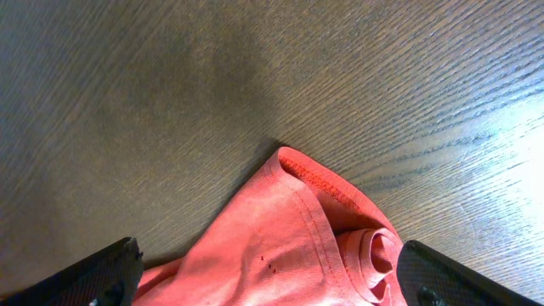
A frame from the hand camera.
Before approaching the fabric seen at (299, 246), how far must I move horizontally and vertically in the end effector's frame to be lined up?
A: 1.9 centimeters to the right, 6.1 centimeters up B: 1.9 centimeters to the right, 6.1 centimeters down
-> B
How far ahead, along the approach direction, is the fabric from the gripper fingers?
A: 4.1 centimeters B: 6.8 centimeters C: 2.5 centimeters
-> B
